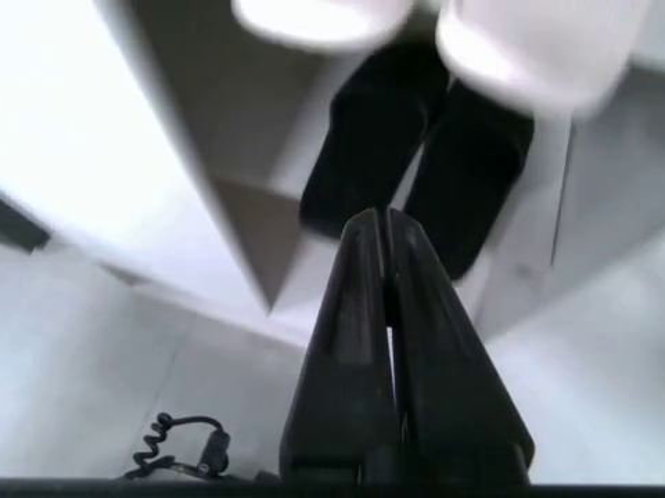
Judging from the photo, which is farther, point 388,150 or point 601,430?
point 601,430

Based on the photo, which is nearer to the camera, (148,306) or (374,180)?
(374,180)

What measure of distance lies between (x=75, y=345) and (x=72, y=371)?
42 mm

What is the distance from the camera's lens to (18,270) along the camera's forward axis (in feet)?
2.621

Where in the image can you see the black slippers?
[460, 166]

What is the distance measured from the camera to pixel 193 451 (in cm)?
68.3

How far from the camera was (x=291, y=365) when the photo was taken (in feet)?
2.345

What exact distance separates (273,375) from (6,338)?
0.448 meters

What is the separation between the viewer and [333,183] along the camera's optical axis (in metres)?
0.424

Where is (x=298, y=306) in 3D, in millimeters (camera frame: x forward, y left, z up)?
(630, 46, -80)

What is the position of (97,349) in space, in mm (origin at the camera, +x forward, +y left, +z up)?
(741, 380, -163)

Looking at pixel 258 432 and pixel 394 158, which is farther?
pixel 258 432

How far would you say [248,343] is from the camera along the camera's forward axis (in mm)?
731

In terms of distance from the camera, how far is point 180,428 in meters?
0.696

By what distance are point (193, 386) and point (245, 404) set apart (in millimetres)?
89

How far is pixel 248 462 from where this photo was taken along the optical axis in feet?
2.185

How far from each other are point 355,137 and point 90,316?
0.580m

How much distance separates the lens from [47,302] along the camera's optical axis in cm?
77.9
